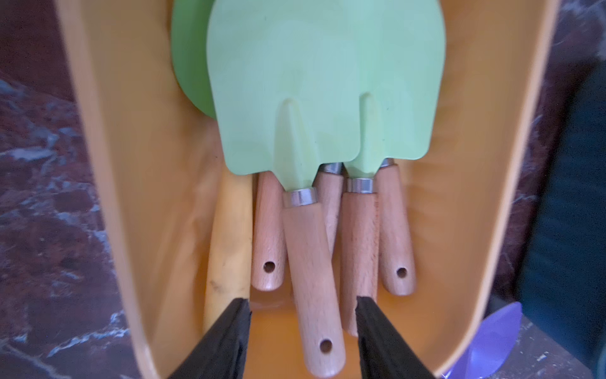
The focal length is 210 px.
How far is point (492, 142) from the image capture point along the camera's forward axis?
10.0 centimetres

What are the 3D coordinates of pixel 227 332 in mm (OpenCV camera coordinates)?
(-26, 46, 73)

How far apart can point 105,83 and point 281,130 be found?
66 millimetres

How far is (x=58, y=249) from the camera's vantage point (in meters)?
0.133

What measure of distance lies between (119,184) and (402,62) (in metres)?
0.135

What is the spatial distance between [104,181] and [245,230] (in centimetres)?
6.6

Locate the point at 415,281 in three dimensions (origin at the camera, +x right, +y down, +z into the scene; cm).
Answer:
(7.6, 5.8, 14.1)

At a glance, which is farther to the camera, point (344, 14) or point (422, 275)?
point (422, 275)

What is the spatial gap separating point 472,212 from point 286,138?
0.103 m

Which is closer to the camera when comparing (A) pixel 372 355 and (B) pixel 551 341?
(A) pixel 372 355

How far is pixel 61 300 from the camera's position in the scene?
0.458 feet

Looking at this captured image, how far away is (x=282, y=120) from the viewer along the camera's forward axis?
0.107 m

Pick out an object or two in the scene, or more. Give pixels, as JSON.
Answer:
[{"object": "yellow box", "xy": [131, 164]}]

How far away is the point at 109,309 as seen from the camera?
14.6 cm

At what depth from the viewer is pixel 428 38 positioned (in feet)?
0.360

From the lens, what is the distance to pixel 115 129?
0.069 m

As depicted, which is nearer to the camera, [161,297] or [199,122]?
[161,297]

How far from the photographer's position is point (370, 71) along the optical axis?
0.363 ft
